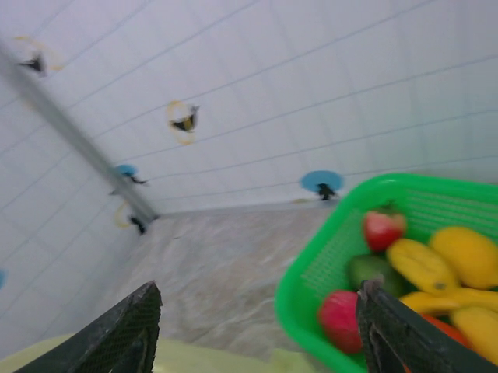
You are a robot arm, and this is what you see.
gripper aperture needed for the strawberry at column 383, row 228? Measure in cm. 5.1
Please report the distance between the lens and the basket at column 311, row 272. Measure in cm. 39.8
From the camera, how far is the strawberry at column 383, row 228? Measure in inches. 15.9
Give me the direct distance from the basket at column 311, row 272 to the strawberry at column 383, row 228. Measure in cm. 11.2
